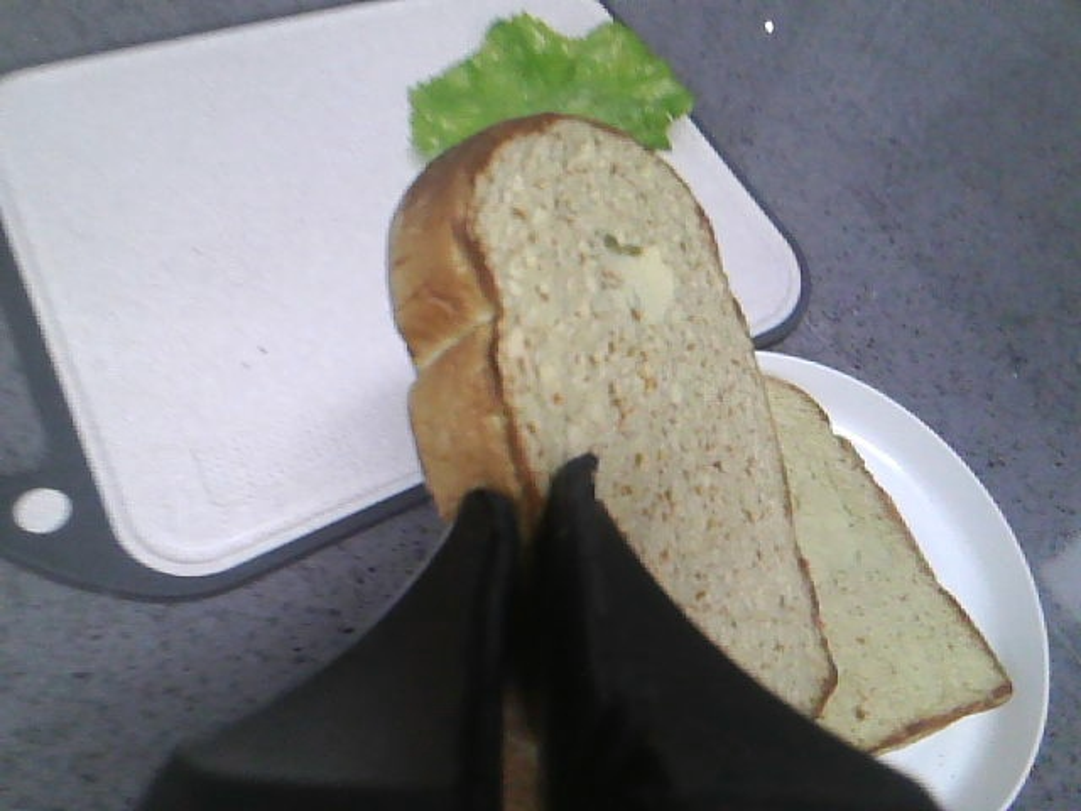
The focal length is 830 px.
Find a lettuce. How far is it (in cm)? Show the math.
Pixel: (605, 76)
Edges: (410, 88), (674, 77)
Size in the image = √((674 - 410)² + (88 - 77)²) = 264 px
True size ≈ 12.8 cm
Depth = focal length · true size / size in the image = 830 · 12.8 / 264 = 40.2 cm
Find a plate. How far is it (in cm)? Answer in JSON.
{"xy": [973, 764], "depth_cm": 28.2}
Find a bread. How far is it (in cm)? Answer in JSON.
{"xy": [568, 316], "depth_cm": 13.5}
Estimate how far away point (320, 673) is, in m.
0.072
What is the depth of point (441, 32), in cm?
42.9
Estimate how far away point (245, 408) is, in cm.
30.5
